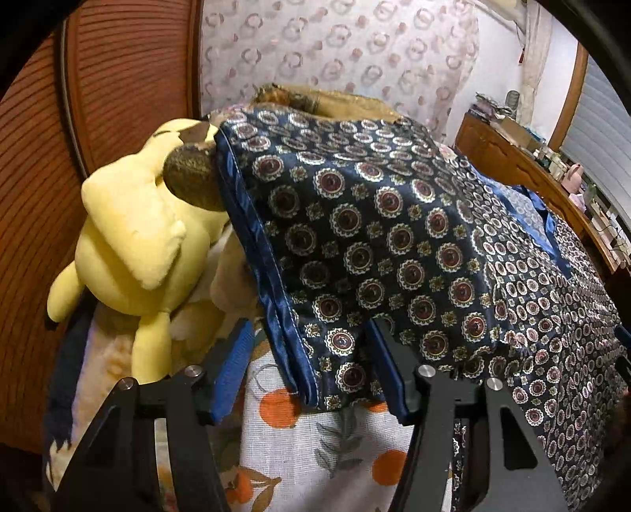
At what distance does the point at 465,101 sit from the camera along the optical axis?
1.481 metres

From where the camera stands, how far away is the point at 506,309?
12.4cm

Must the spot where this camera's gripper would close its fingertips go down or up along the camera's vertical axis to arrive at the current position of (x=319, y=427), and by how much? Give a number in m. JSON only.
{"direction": "down", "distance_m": 0.031}

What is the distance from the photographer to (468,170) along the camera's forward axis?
267mm

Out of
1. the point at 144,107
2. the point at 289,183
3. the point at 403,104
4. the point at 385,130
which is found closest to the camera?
the point at 289,183

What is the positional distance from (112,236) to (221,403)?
250mm

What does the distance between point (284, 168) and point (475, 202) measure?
8.68 inches

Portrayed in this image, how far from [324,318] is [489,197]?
26.8 centimetres

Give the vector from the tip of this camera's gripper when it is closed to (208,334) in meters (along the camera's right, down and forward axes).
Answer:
(-0.150, 0.070, 0.201)

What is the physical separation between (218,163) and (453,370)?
162mm

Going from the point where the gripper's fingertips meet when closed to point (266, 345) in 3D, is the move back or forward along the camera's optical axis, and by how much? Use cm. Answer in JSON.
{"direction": "back", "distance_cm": 2.8}

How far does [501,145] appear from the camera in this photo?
1.250 meters

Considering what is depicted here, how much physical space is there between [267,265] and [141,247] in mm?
207

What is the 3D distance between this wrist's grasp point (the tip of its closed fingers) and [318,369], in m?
0.037

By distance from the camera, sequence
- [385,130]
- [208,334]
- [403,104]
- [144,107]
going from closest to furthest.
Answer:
1. [385,130]
2. [208,334]
3. [144,107]
4. [403,104]

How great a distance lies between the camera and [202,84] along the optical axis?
1.444 meters

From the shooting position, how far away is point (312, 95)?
188 mm

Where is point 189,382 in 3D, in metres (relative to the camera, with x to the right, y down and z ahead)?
(-0.037, 0.037, 0.063)

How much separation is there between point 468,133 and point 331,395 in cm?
242.9

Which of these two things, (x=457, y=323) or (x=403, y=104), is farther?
(x=403, y=104)

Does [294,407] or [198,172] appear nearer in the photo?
[294,407]

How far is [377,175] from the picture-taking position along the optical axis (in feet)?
0.357

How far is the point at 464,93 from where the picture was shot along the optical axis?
141.5 cm

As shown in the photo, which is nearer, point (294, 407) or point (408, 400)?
point (408, 400)

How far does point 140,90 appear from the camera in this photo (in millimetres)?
457

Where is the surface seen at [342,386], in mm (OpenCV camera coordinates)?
(14, 51, 94)

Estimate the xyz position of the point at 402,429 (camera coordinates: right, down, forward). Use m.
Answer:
(0.041, 0.072, 0.083)
